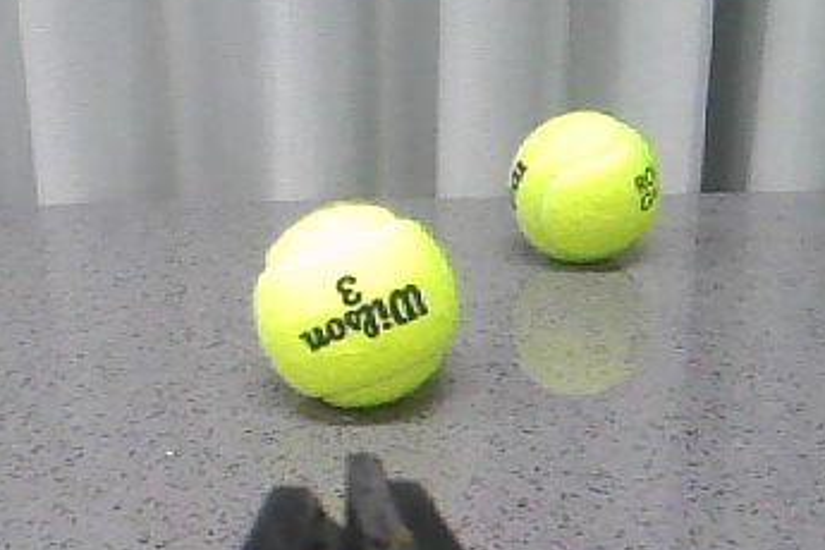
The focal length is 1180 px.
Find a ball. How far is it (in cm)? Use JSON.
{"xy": [355, 297], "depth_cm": 35.8}
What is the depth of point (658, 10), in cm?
62.7
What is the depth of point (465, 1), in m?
0.62
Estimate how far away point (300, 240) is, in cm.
37.4
